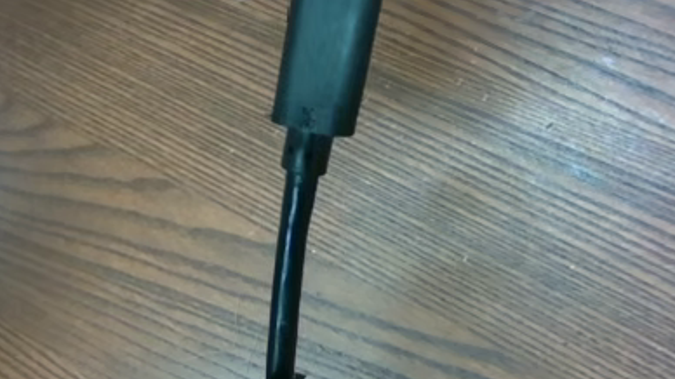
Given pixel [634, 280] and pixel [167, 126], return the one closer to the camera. pixel [634, 280]
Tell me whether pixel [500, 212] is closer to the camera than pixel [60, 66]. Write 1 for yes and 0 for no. 1
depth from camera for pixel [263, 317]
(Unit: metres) 0.273 m
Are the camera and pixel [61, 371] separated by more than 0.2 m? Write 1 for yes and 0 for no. 1
